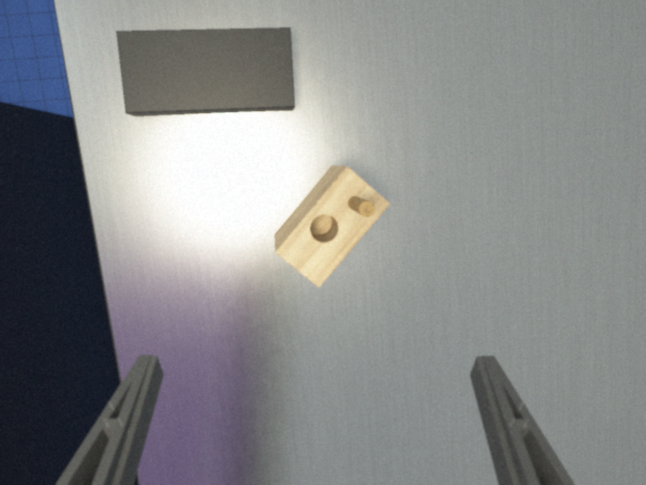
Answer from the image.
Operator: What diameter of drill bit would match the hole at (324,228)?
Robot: 1.9 cm.
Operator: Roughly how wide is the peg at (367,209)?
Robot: 0.9 cm.
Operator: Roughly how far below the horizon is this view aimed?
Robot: 79°.
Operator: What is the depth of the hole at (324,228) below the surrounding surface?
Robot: 3.5 cm.
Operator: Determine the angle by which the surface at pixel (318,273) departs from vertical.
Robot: 90°.
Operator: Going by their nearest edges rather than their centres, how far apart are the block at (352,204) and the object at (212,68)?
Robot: 5.1 cm.
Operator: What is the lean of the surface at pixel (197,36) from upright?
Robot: 90°.
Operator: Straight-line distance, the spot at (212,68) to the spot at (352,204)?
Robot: 14.4 cm.
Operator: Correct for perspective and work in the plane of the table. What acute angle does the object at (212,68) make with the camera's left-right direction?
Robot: 3°.
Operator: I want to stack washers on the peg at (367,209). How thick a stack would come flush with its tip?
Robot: 4.0 cm.
